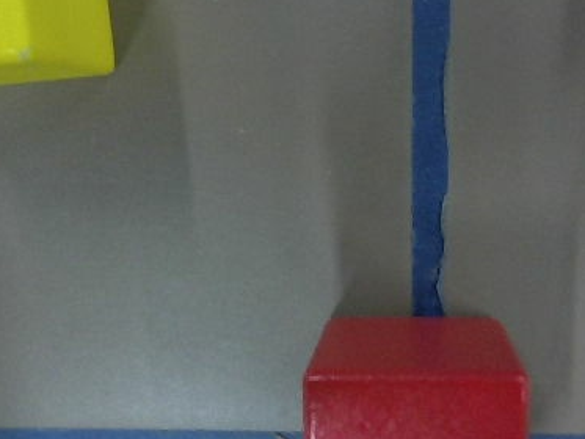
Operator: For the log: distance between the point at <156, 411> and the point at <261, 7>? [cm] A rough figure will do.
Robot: roughly 12 cm
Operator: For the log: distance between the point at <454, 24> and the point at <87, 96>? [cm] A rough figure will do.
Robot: roughly 10 cm
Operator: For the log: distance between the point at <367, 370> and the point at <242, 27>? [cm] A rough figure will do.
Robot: roughly 10 cm
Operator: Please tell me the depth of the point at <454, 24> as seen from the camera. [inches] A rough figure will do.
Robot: roughly 8 in
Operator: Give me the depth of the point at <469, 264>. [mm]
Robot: roughly 200 mm
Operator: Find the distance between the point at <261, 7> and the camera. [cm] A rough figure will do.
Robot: roughly 20 cm
